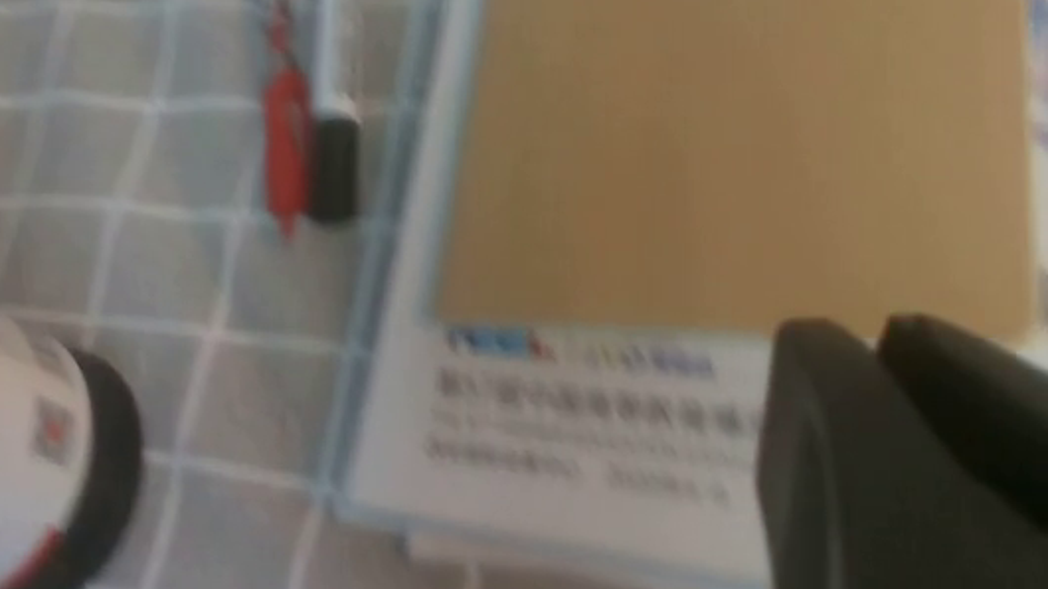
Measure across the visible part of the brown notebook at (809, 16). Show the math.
Real size ≈ 14.5 cm
Edge pixels: (484, 9), (1022, 22)
Size in the image = sqrt((1022 - 484)^2 + (22 - 9)^2) = 538 px
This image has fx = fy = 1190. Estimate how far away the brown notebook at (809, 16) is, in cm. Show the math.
Distance from the camera = focal length * real size / size in the image = 1190 * 14.5 / 538 = 32.1 cm
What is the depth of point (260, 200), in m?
0.379
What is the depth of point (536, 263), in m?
0.322
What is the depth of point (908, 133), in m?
0.295
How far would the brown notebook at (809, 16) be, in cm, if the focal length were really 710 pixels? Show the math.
Distance from the camera = focal length * real size / size in the image = 710 * 14.5 / 538 = 19.1 cm
